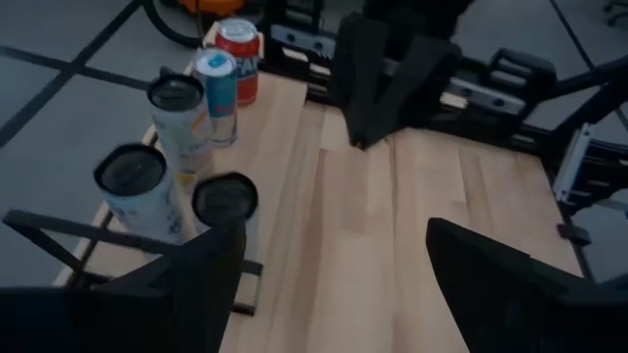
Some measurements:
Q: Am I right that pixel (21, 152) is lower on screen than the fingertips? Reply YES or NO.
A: NO
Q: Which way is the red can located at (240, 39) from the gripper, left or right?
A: left
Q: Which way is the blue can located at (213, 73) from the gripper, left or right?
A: left
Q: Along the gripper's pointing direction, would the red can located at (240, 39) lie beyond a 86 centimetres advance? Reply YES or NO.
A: NO
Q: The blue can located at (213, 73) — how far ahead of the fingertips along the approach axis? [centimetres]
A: 29.6
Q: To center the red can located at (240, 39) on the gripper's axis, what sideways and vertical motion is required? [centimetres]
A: left by 11.5, then up by 8.8
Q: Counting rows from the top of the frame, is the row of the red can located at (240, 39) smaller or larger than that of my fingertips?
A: smaller
